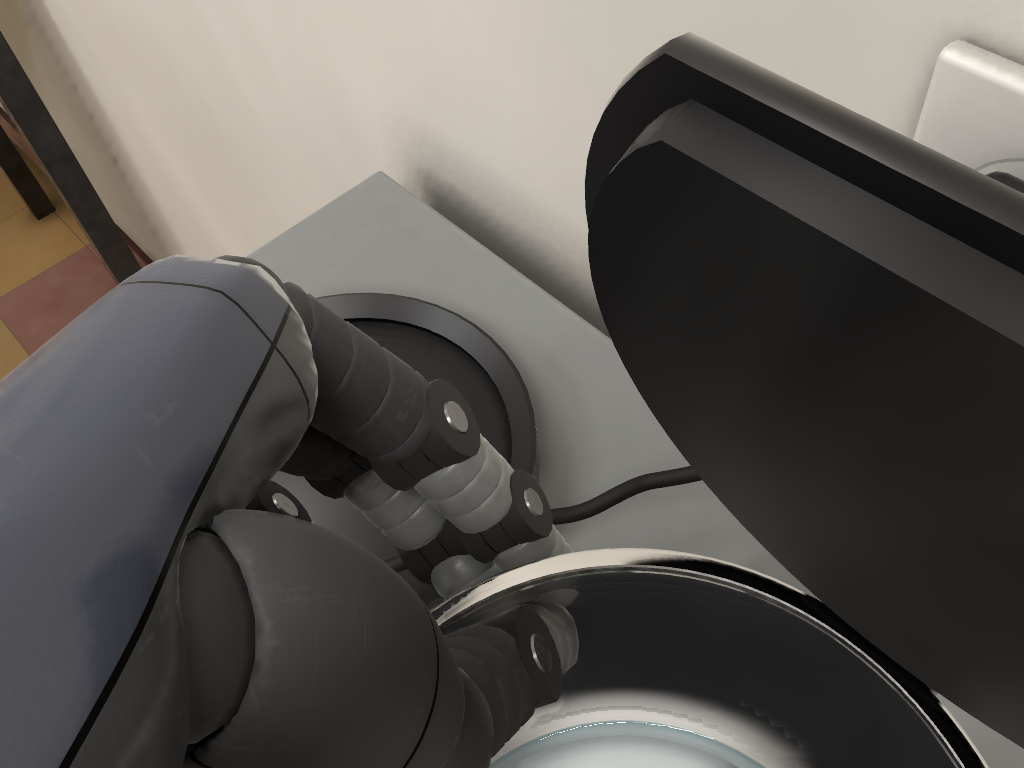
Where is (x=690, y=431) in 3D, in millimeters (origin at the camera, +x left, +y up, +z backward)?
(-28, -7, -146)

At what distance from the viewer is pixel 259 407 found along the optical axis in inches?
4.58

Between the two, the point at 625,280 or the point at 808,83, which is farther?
the point at 808,83

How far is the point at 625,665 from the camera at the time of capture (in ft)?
0.805

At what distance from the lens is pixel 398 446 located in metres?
0.163

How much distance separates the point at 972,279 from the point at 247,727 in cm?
8.0

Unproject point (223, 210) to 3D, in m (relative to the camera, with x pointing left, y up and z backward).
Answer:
(0.306, 0.184, -1.001)

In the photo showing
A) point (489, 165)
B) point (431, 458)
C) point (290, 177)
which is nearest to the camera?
point (431, 458)

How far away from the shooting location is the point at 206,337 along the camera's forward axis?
115mm

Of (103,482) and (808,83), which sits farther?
(808,83)

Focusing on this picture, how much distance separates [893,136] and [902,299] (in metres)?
0.014

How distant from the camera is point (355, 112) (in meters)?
0.582

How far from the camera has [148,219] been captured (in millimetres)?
1394

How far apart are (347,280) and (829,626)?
0.377m

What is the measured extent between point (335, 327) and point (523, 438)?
0.259 metres

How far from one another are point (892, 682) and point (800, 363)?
8.3 cm

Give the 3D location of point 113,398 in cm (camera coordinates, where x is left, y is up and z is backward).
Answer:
(4.2, -0.2, -10.0)

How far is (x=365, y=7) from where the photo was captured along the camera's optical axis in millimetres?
490

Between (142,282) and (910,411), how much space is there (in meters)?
0.095

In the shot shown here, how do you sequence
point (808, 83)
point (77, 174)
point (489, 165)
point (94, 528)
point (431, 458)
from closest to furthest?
point (94, 528) → point (431, 458) → point (808, 83) → point (489, 165) → point (77, 174)

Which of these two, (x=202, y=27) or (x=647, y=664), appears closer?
(x=647, y=664)

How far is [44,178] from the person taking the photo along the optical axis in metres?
1.942

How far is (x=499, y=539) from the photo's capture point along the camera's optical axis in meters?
0.181
